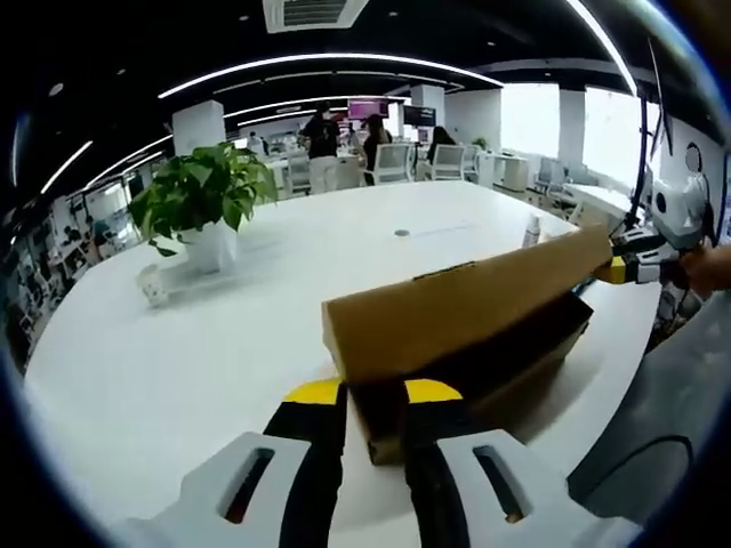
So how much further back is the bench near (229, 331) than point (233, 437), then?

About 14.3 centimetres

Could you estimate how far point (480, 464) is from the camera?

About 4.4 centimetres

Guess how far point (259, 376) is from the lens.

About 26.5 centimetres

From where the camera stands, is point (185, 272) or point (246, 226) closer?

Point (185, 272)

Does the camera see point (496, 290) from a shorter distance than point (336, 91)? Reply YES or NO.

YES

